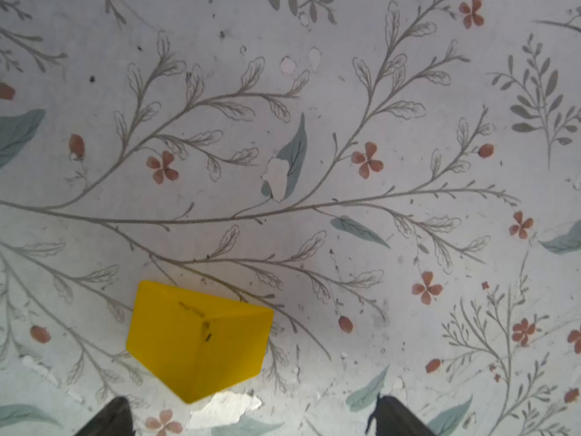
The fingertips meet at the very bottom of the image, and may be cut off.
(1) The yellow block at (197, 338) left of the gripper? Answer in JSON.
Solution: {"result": true}
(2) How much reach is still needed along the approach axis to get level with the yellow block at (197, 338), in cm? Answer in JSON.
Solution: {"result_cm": 1.2}
